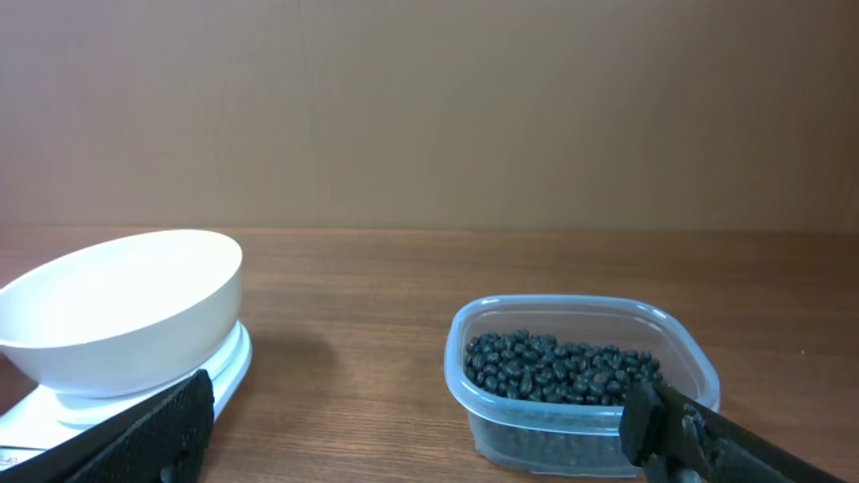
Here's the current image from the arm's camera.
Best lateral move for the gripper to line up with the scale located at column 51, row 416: left.
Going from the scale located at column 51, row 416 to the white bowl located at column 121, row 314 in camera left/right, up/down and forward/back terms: 0.007 m to the right, 0.063 m up and 0.062 m forward.
